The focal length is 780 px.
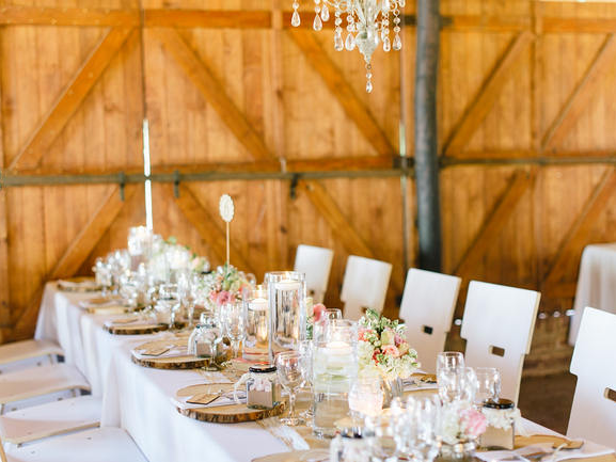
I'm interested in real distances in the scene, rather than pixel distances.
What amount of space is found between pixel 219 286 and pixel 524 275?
171 inches

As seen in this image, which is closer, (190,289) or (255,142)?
(190,289)

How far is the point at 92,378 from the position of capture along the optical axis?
418cm

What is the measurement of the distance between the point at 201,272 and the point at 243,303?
6.16 feet

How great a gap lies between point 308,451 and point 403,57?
5.25 meters

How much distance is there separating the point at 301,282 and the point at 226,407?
0.63 m

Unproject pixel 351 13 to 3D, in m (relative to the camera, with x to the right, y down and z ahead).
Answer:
(0.18, -0.88, 3.18)

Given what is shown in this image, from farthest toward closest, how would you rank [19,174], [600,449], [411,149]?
[411,149] > [19,174] > [600,449]

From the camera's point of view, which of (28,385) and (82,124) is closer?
(28,385)

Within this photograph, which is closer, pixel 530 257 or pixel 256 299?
pixel 256 299

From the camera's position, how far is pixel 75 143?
5986 millimetres

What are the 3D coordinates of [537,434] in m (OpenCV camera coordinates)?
(0.64, 0.57, 2.20)

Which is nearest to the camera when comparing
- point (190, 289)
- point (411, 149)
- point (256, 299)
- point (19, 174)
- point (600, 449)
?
point (600, 449)

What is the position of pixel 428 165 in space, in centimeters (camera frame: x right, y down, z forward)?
(102, -55, 665)

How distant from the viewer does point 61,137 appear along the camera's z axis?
594 cm

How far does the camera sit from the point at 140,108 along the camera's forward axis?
6139 millimetres

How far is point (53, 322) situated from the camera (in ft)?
18.2

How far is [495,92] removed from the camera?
7.08 m

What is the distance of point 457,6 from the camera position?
698 centimetres

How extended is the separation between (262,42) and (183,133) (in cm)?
101

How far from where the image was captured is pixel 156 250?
5.04m

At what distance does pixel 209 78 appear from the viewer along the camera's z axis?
6269 mm

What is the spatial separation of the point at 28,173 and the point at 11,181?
138mm
